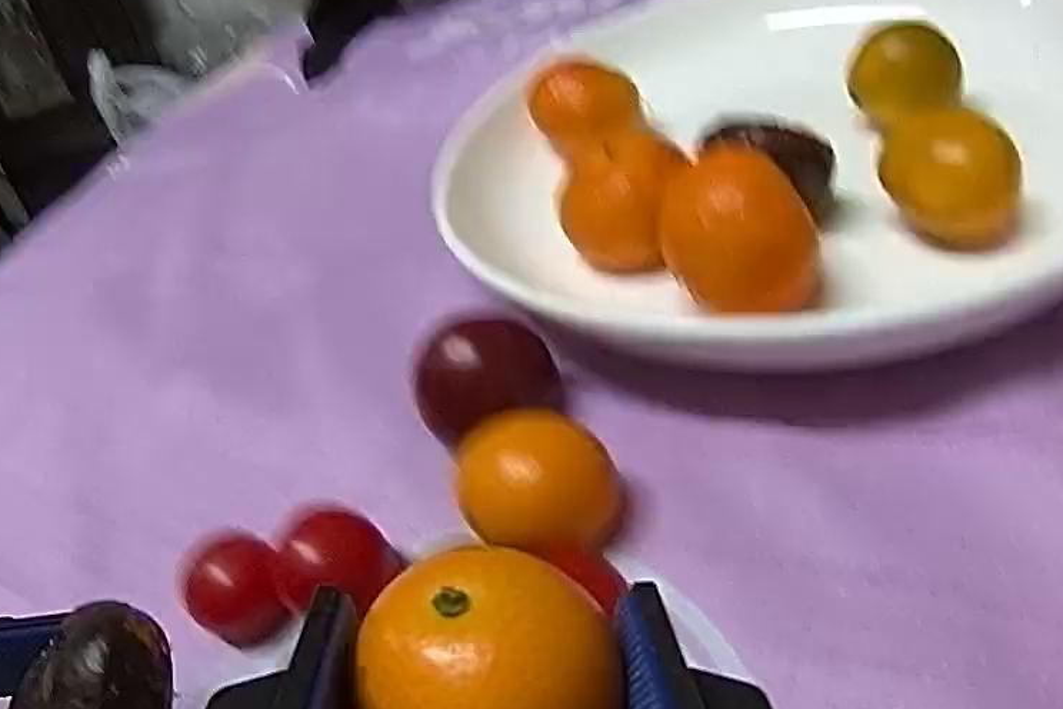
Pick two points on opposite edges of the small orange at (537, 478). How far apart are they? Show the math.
Actual size ≈ 3.7 cm
Opposite edges: (456, 477), (619, 480)
Apparent size = √((619 - 456)² + (480 - 477)²) = 163 px
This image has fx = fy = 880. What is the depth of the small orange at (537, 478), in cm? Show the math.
Depth = focal length × actual size / apparent size = 880 × 3.7 / 163 = 20.0 cm
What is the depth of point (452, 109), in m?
0.421
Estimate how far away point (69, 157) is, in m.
1.622
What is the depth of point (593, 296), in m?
0.262
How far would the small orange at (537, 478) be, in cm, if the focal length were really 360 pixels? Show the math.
Depth = focal length × actual size / apparent size = 360 × 3.7 / 163 = 8.2 cm
